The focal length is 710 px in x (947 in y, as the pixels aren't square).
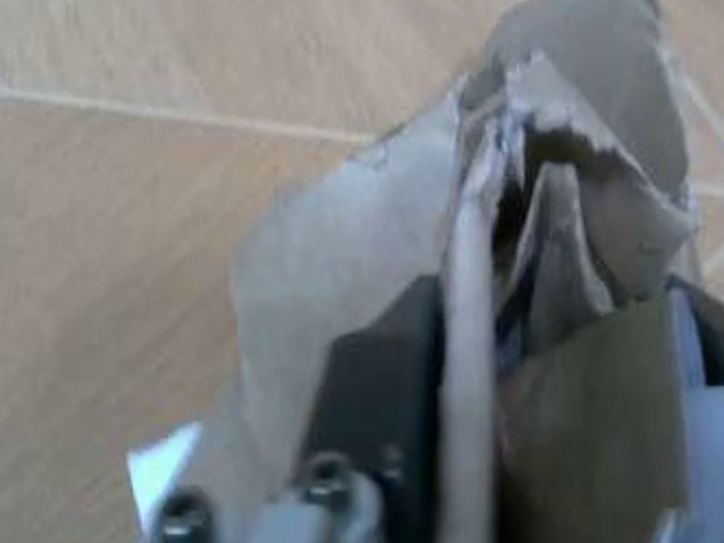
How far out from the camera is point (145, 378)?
0.660 ft

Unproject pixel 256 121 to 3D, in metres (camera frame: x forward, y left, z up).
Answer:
(0.217, 0.030, 0.033)

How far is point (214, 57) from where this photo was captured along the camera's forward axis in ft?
0.744

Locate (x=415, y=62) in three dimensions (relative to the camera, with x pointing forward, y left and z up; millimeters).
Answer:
(211, -16, 46)

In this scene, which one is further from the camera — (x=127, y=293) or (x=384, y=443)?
(x=127, y=293)

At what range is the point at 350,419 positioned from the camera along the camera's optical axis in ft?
0.330

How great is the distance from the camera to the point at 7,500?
0.655ft

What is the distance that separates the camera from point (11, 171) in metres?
0.231

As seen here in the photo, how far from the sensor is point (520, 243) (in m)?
0.124

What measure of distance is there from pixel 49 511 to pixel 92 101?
9.3cm

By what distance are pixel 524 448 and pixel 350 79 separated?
0.125m

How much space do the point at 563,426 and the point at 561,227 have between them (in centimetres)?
2.9

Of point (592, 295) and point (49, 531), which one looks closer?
point (592, 295)

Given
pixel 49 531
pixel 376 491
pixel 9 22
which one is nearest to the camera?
pixel 376 491

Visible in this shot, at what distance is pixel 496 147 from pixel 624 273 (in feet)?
0.098

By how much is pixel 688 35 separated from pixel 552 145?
97 mm

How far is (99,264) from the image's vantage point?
0.215 meters

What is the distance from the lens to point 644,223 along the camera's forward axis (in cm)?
12.4

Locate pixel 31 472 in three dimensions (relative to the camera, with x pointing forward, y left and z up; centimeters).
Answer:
(20.1, 8.7, -4.0)

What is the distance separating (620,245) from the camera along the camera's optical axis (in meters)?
0.125

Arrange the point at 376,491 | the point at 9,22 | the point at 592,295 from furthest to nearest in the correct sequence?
the point at 9,22 > the point at 592,295 > the point at 376,491
